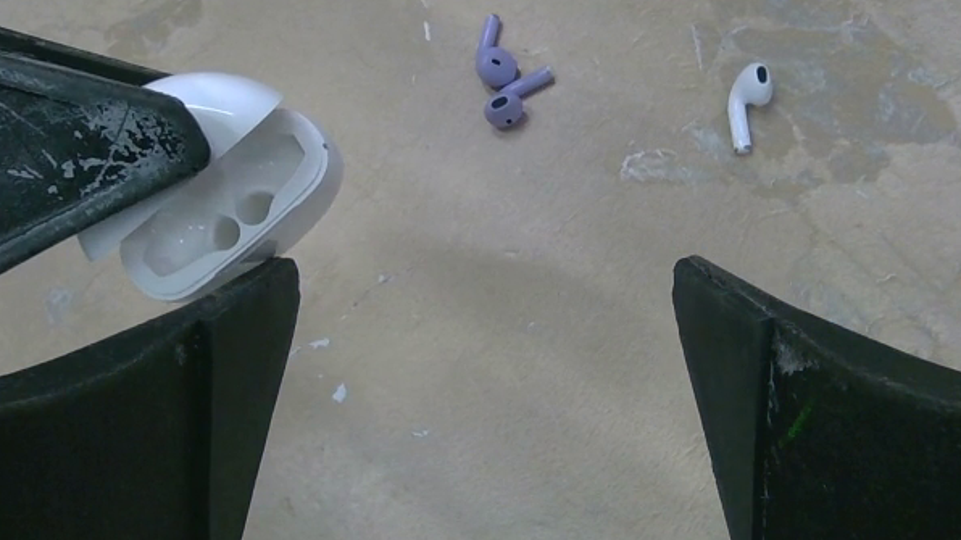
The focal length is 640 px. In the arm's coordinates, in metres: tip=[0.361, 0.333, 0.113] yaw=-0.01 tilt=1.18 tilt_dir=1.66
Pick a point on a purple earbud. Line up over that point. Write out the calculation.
Purple earbud: at (505, 113)
Spot straight below the gripper: (549, 313)
Offset right in the image ~ -0.012 m
Offset up in the image ~ 0.077 m
Image right, in the arm's axes = (cos(yaw), sin(yaw)) = (cos(-0.01), sin(-0.01)) = (1.000, -0.010)
Image up, in the arm's axes = (-sin(yaw), cos(yaw)) = (0.010, 1.000)
Move = offset right * image right + offset up * image up = -0.012 * (1.000, -0.010) + 0.077 * (0.010, 1.000) = (-0.011, 0.077) m
New position = tip + move = (0.361, 0.333) + (-0.011, 0.077) = (0.350, 0.410) m
Length of the move = sqrt((-0.011)**2 + 0.077**2) = 0.078 m
Lined up already (within 0.02 m)? 0.078 >= 0.02, so no
